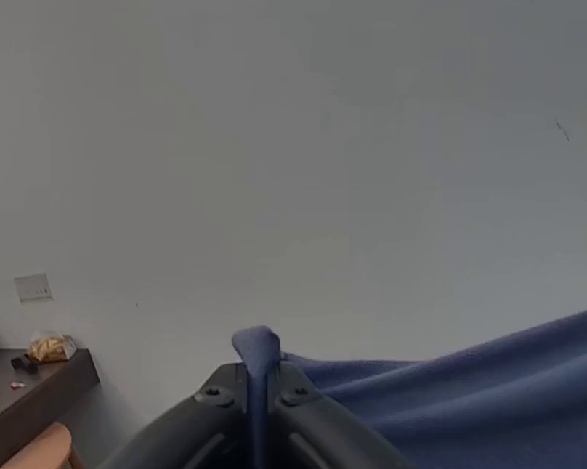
Judge whether the point at (70, 202) lies more than 20 inches away from the camera. Return a boolean.
true

Which of the point at (445, 298) and the point at (195, 425) is the camera farther from? Answer in a sentence.
Of the two, the point at (445, 298) and the point at (195, 425), the farther is the point at (445, 298).

How far into the scene is the point at (120, 113), counting from the camera (inches)? Roughly is fine. Answer in a sentence.
From the lens, the point at (120, 113) is about 45 inches away.

please estimate depth for the point at (292, 129)
[inches] Roughly is fine. Answer in a sentence.
The camera is separated from the point at (292, 129) by 43 inches.

